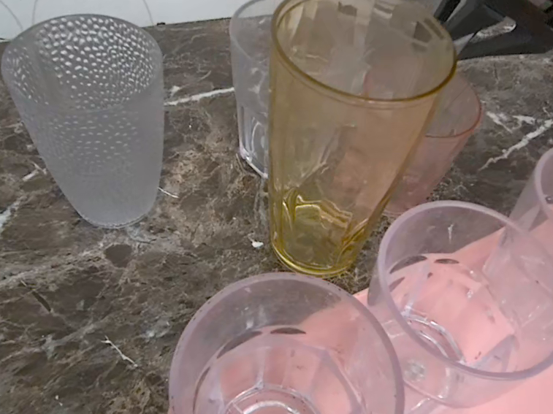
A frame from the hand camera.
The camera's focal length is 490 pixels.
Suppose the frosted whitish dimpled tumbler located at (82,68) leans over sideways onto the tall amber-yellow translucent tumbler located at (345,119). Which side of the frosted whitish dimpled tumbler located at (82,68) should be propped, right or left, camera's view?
right
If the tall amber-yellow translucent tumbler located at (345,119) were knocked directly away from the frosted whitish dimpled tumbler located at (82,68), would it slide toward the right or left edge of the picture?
right
